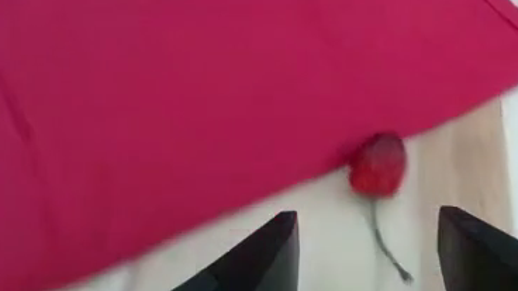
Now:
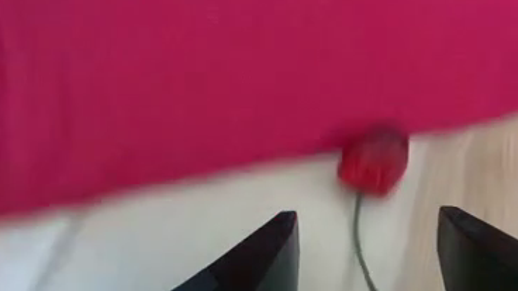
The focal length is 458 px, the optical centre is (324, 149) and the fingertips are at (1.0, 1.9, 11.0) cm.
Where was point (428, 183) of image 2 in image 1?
[426, 173]
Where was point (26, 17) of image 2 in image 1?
[46, 106]
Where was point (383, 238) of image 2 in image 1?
[401, 229]
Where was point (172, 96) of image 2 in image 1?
[189, 147]
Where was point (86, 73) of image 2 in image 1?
[109, 143]
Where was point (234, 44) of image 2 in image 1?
[232, 92]
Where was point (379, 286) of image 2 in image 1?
[409, 271]
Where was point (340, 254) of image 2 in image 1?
[367, 252]
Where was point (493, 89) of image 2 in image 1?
[460, 84]
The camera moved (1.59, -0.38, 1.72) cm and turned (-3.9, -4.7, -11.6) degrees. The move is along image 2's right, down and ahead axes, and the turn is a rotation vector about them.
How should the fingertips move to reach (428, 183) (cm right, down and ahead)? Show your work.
Match in image 1: (426, 173)
Lens distortion: small
Without the rotation = (426, 173) rotated by (3.9, 4.7, 11.6) degrees = (462, 166)
Disparity in x = 462 − 428 = 34 px
Pixels from centre = 462 − 324 = 138 px
Depth = (focal length × move right − pixels from centre × move ahead) / disparity = (458 × 1.59 − 138 × 1.72) / 34 = (728.22 − 237.36) / 34 = 490.86 / 34 = 14.4 cm
Right of the camera = (x − centre x) × depth / focal length = (428 − 324) × 14.4 / 458 = 3.3 cm
Down from the camera = (y − centre y) × depth / focal length = (183 − 149) × 14.4 / 458 = 1.1 cm
Offset = (right, down, depth) − fingertips = (3.3, 1.1, 14.4) − (1.0, 1.9, 11.0) = (2.3, -0.8, 3.4) cm
Between the fingers? no
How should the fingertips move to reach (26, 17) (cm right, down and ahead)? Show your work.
Match in image 1: (46, 106)
Lens distortion: small
Without the rotation = (46, 106) rotated by (3.9, 4.7, 11.6) degrees = (108, 27)
Disparity in x = 108 − 26 = 82 px
Pixels from centre = 108 − 324 = -216 px
Depth = (focal length × move right − pixels from centre × move ahead) / disparity = (458 × 1.59 − (-216) × 1.72) / 82 = (728.22 − (-371.52)) / 82 = 1099.74 / 82 = 13.4 cm
Right of the camera ≈ -8.9 cm
Down from the camera ≈ -3.9 cm
Offset = (right, down, depth) − fingertips = (-8.9, -3.9, 13.4) − (1.0, 1.9, 11.0) = (-9.9, -5.8, 2.4) cm
Between the fingers? no
